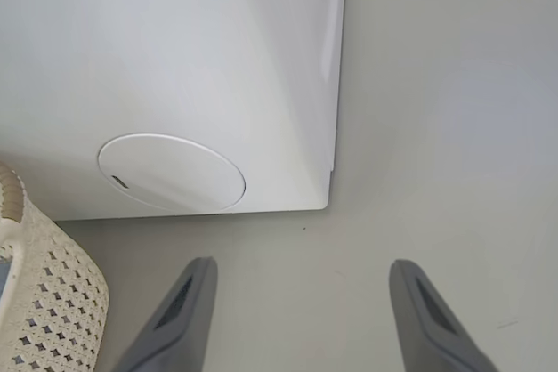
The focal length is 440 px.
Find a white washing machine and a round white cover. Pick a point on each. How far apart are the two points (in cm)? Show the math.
White washing machine: pixel (120, 12), depth ≈ 19.5 cm
Round white cover: pixel (170, 172), depth ≈ 30.9 cm
Difference in the image plane ≈ 6.6 cm
Depth difference = 30.9 − 19.5 = 11.4 cm
Straight-line distance = √(difference in the image plane² + depth difference²) = √(6.6² + 11.4²) = 13.2 cm
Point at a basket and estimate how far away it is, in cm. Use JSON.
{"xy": [58, 308], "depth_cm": 29.9}
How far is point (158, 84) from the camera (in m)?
0.232
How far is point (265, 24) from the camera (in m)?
0.198
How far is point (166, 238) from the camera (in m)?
0.394
